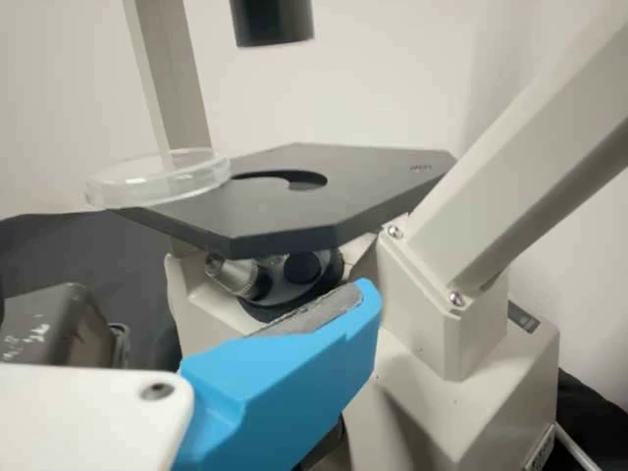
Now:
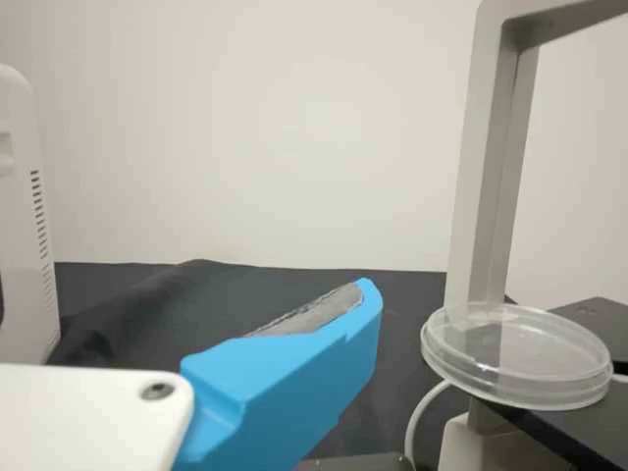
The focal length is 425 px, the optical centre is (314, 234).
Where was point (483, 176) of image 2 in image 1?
[147, 40]
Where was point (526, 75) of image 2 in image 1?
out of view
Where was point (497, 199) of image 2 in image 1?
[173, 63]
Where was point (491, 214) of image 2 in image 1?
[170, 78]
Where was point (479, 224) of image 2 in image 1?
[160, 88]
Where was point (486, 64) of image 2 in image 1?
out of view
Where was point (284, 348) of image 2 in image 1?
on the gripper
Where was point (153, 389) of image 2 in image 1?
on the gripper
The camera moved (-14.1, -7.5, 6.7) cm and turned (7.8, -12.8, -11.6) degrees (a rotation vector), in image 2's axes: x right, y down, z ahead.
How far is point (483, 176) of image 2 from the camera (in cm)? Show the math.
In image 1: (147, 40)
Lens distortion: small
Without the rotation = (147, 40) rotated by (-7.8, 12.8, 11.6) degrees = (286, 96)
Disparity in x = 286 - 483 = -197 px
Pixels from centre = 286 - 314 = -28 px
Depth = (focal length * move right - pixels from centre * move ahead) / disparity = (425 * (-14.1) - (-28) * 6.7) / (-197) = (-5992.5 - (-187.6)) / (-197) = -5804.9 / (-197) = 29.5 cm
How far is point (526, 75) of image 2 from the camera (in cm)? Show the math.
In image 1: out of view, so can't triangulate
Depth ≈ 29.3 cm
